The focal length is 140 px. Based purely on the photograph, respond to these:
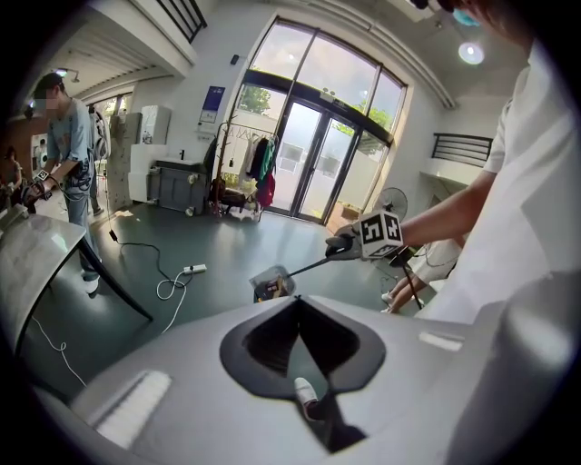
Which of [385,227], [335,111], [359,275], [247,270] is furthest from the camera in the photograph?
[335,111]

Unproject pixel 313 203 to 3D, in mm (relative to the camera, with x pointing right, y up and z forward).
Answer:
(458, 635, 3060)

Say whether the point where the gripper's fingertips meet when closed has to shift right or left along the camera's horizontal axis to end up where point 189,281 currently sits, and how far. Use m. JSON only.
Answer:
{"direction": "left", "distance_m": 0.891}

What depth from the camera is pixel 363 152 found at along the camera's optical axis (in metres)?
2.676

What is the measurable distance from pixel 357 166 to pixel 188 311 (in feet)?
11.989

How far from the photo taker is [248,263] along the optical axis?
141.3cm

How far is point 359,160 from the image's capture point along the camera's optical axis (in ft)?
9.010

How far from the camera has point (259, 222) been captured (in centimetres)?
240.7

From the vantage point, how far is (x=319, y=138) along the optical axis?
7.969ft

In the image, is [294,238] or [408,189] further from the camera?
[408,189]

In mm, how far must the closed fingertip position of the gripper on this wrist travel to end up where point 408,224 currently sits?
322

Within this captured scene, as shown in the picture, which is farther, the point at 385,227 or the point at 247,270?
the point at 247,270

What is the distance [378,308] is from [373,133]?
3.422m

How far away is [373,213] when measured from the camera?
0.251 meters

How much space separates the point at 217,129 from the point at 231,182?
38.40 inches

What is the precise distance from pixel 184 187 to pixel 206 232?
35.69 inches

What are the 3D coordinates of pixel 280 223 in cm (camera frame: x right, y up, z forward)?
(-26.2, 15.2, 263.0)

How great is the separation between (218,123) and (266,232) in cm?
202.9

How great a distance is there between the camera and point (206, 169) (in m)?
1.905

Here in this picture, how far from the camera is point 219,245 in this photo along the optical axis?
59.14 inches

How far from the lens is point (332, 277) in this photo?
1.642 metres

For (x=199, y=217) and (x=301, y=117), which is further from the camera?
(x=301, y=117)

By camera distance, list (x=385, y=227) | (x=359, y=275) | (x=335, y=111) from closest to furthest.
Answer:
(x=385, y=227) < (x=359, y=275) < (x=335, y=111)

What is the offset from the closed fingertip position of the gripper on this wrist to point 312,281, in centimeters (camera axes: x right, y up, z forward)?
(20.8, -50.4, 137.0)

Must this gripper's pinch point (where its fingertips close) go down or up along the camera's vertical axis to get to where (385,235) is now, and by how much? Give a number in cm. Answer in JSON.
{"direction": "up", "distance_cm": 4.6}

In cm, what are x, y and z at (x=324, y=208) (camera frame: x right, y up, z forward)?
(72.8, 54.8, 314.3)

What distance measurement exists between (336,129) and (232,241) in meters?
2.904
